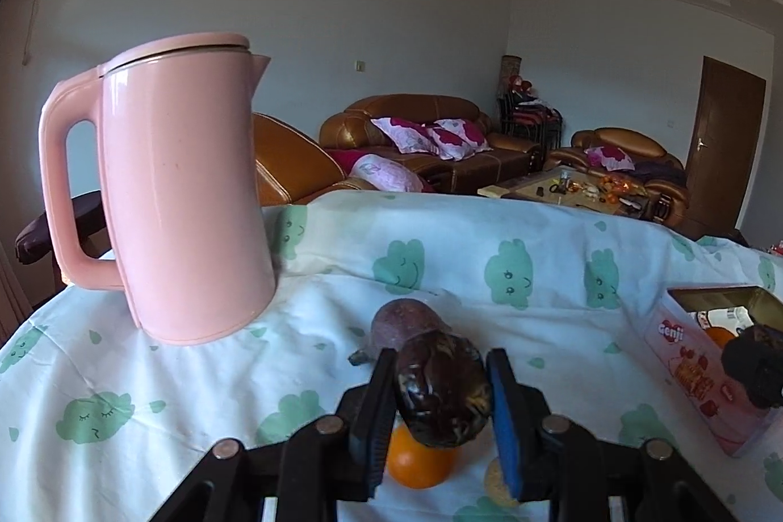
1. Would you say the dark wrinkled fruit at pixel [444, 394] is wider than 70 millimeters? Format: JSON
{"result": false}
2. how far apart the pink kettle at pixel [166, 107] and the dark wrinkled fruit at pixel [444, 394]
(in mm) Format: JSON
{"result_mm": 215}
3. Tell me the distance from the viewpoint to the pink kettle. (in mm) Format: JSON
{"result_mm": 140}
